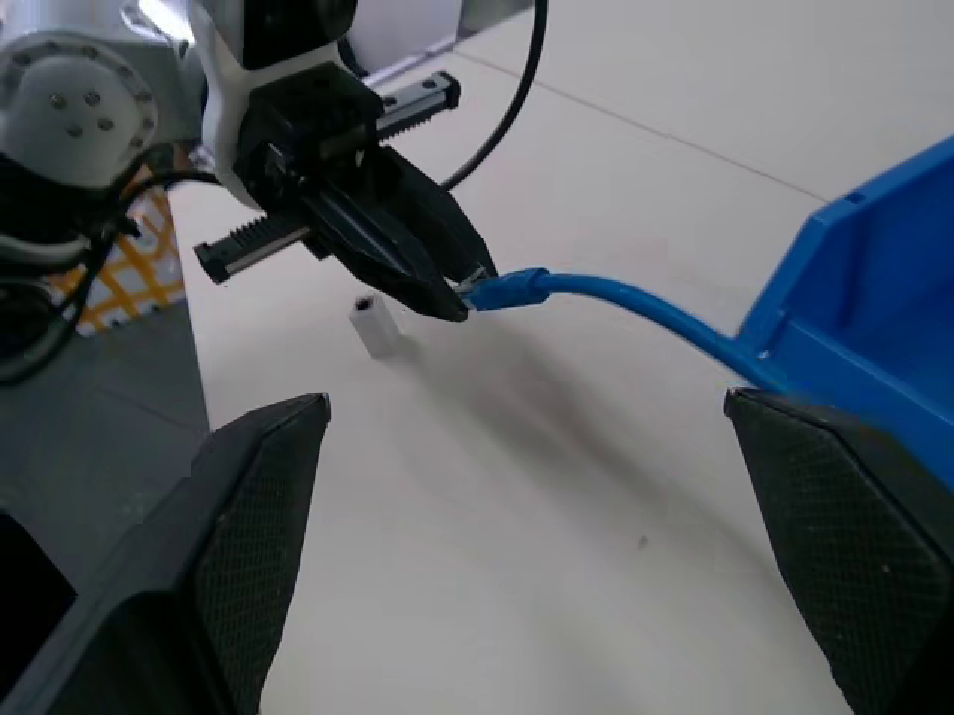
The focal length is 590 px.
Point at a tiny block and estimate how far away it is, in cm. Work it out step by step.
Pixel: (374, 322)
Opposite edges: (359, 296), (391, 355)
Span in the image = sqrt((391 - 359)^2 + (355 - 296)^2) = 67 px
Actual span: about 4.0 cm
Distance from the camera = focal length * actual span / span in the image = 590 * 4.0 / 67 = 35.2 cm
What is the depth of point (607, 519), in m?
0.246
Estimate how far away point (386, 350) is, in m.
0.354
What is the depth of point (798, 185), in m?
0.359
